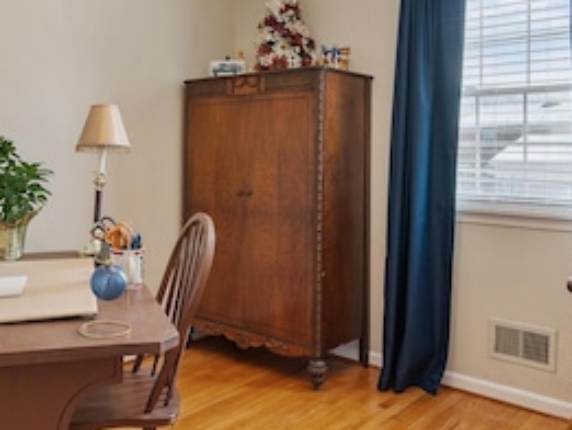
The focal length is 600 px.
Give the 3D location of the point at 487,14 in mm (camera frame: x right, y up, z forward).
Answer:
(974, 984, 2921)

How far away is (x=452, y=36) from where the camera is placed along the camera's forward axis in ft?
9.60

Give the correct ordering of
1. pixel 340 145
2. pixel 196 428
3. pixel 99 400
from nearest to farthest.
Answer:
pixel 99 400
pixel 196 428
pixel 340 145

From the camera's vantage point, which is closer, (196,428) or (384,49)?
(196,428)

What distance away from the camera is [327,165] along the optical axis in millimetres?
3025

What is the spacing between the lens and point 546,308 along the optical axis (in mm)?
2858

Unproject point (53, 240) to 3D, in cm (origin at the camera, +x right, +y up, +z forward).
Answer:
(-118, -12, 302)

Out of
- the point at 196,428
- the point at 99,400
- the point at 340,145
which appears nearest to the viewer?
the point at 99,400

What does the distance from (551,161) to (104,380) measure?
224 centimetres

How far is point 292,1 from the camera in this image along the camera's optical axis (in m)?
3.39

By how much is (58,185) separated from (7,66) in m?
0.63

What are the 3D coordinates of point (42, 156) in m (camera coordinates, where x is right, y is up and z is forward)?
(-1.22, 0.30, 2.93)

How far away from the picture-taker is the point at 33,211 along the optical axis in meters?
2.35

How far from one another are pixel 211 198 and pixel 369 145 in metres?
0.94

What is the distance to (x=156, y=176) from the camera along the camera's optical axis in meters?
3.51

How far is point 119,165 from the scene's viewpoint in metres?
3.29

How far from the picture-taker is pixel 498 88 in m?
2.92

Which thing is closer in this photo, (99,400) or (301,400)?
(99,400)

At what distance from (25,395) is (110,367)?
0.19m

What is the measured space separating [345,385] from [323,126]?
1.30 meters

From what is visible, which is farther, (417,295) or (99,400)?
(417,295)

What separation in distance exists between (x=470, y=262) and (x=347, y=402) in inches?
35.1

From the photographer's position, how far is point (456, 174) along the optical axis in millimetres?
3010
